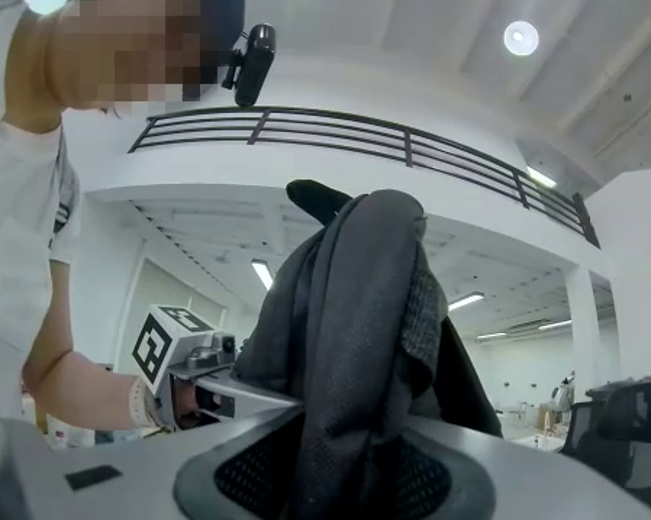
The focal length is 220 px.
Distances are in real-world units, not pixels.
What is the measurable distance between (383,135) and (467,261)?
179.6cm

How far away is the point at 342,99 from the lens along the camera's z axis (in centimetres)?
243.0

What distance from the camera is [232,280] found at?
14.675 ft

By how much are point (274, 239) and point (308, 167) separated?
3.608 ft

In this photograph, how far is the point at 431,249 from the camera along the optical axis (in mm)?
2390

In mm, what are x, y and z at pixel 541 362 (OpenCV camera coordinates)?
(5206, 2284, 3418)

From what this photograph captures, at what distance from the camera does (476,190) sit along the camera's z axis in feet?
5.64

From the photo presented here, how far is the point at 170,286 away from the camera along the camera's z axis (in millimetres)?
3243

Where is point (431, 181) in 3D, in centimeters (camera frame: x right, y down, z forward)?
(87.1, -68.1, 169.4)

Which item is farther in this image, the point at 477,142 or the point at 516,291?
the point at 516,291

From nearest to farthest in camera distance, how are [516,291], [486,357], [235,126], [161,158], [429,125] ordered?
[161,158] → [235,126] → [429,125] → [516,291] → [486,357]

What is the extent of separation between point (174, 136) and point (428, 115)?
9.972 ft

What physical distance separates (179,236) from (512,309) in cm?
627.3

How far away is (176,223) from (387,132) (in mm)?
2725

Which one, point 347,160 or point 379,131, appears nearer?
point 347,160

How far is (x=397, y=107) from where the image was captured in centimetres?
247.1

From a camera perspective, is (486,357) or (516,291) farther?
(486,357)

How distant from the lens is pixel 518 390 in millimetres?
3705

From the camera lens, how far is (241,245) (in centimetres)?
292.3

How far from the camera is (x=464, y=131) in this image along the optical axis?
2.48m

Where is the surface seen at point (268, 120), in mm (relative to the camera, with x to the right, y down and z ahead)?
(-594, -1456, 2115)

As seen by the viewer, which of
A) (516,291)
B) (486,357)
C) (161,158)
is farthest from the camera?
(486,357)

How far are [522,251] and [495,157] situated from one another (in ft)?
4.99
